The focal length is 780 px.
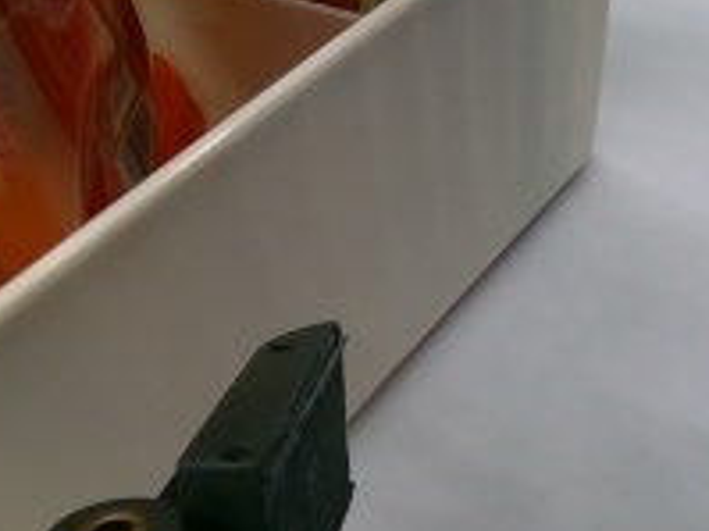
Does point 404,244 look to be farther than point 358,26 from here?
Yes

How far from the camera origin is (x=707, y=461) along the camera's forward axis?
0.514ft

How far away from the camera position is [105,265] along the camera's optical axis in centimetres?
10.5

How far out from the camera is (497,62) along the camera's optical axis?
16.0 cm

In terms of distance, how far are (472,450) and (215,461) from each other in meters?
0.111

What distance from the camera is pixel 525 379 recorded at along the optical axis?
0.181 metres

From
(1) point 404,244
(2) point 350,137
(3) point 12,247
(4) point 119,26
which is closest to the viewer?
(3) point 12,247

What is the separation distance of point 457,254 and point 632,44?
0.140 metres

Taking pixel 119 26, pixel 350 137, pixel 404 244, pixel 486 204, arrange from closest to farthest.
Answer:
pixel 350 137
pixel 404 244
pixel 486 204
pixel 119 26

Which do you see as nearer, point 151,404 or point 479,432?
point 151,404

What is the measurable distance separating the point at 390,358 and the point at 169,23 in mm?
129

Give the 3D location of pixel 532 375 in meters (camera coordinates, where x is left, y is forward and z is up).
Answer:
(-0.043, 0.182, -0.027)

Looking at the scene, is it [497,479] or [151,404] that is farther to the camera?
[497,479]

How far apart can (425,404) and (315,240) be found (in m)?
0.063

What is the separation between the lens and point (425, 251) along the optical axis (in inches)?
6.67

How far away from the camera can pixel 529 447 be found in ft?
0.553

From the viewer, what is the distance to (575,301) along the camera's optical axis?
0.195 metres

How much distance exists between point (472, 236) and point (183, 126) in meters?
0.115

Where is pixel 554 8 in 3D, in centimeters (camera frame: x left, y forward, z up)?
(-4.4, 17.0, 5.6)

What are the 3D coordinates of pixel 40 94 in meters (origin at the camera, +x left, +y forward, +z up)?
(0.042, 0.114, 0.023)

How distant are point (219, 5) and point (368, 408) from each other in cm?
11.6

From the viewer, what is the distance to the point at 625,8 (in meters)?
0.289

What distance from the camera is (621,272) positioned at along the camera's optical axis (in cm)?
19.8
